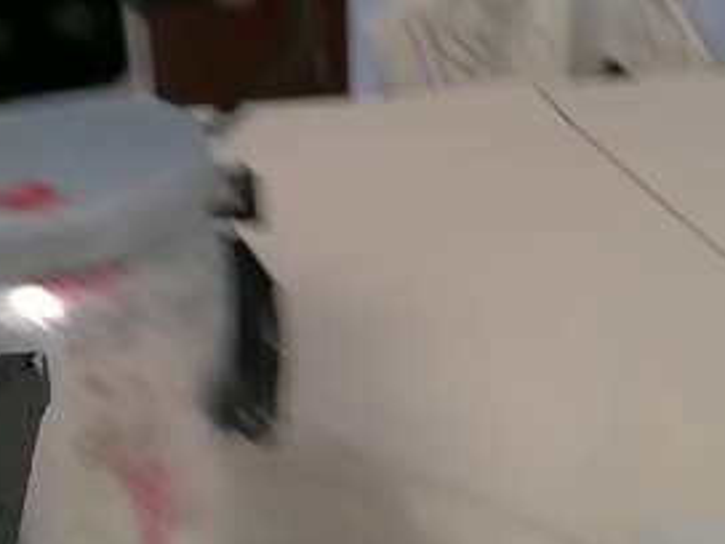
Tell me the distance from the camera to the spot at x=33, y=404. Tell me briefly. It's roughly 0.097 meters from the lens.
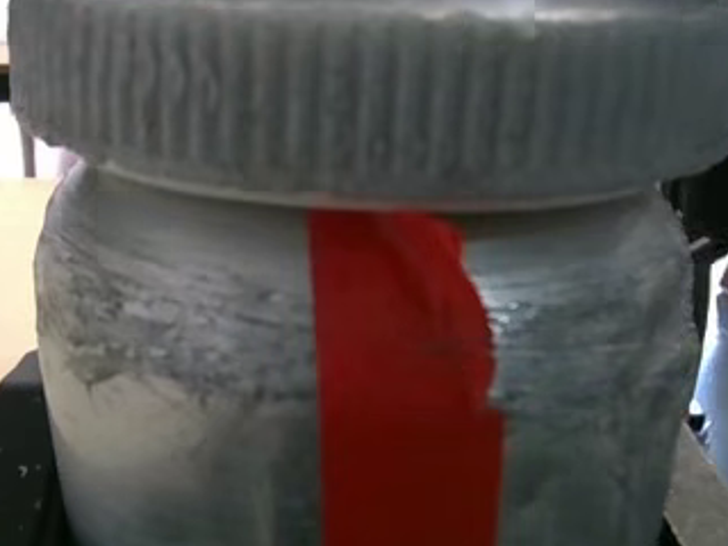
Tell me the distance from the camera to the spot at x=89, y=542. Tell me briefly. It's roughly 0.061 meters from the lens.
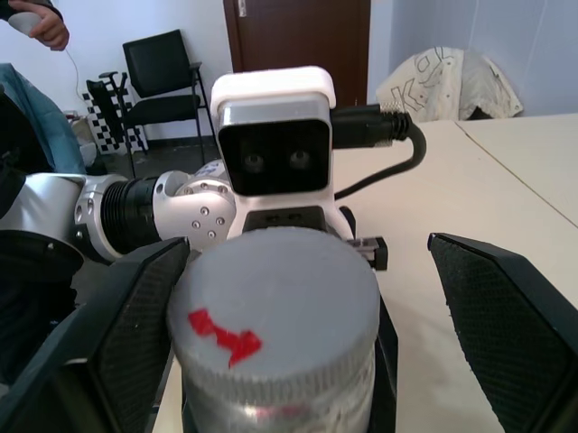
Tell me the distance from the camera to the spot at x=475, y=282. Tell me briefly. It's roughly 0.079 meters from the lens.
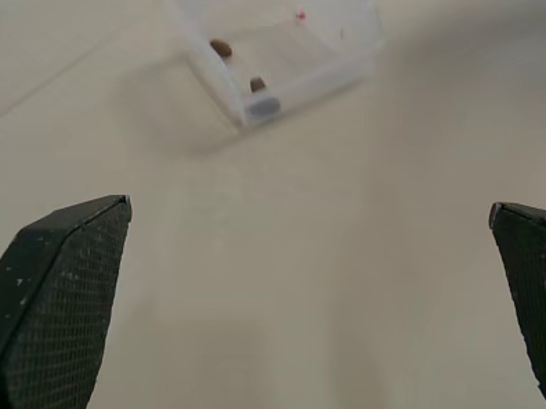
Tell me the distance from the camera to the spot at x=238, y=151. Tell me briefly. It's roughly 0.293 meters from the lens.
